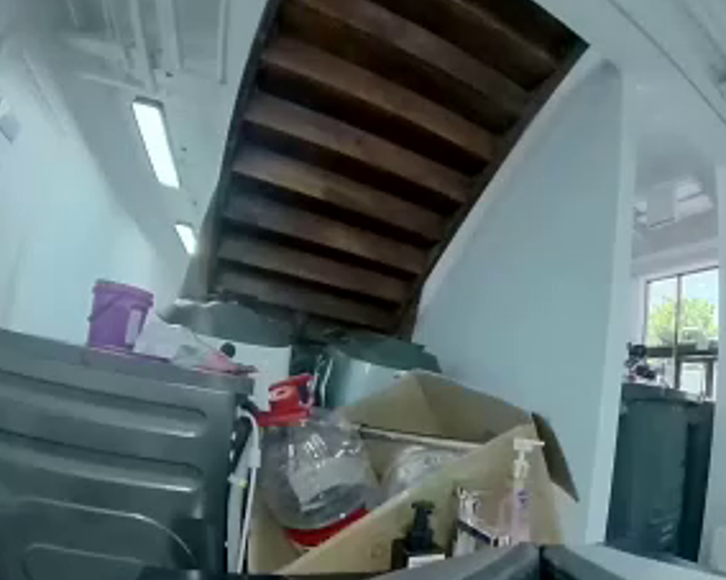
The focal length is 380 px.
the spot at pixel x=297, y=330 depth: 237.4 cm
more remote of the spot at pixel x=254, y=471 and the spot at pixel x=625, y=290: The spot at pixel x=625, y=290
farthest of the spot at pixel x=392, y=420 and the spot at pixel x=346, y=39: The spot at pixel x=346, y=39
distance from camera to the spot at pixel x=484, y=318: 179.3 cm
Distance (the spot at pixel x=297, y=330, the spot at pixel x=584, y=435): 174.5 cm
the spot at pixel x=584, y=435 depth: 98.3 cm
